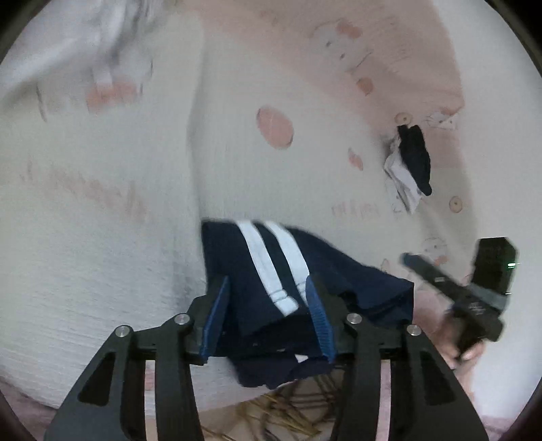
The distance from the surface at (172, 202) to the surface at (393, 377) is 6.8 in.
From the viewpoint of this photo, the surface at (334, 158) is 11.8 in away.
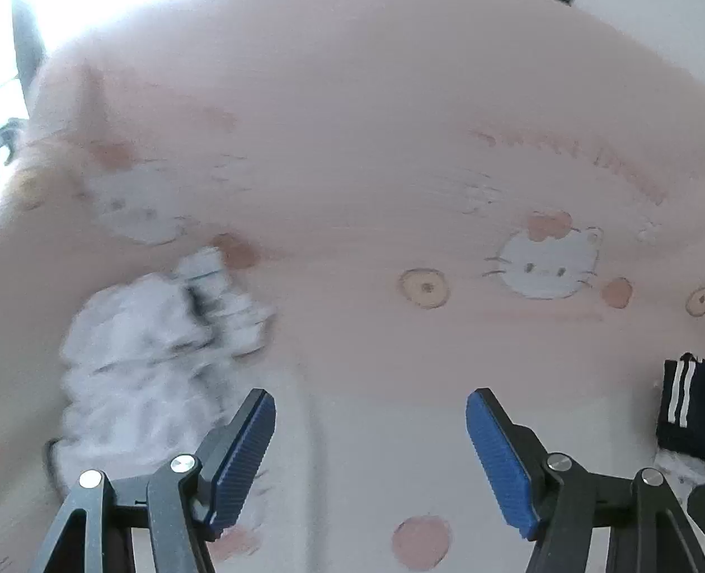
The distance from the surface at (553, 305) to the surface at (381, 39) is 17.2 in.
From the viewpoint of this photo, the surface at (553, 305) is 18.4 in away.
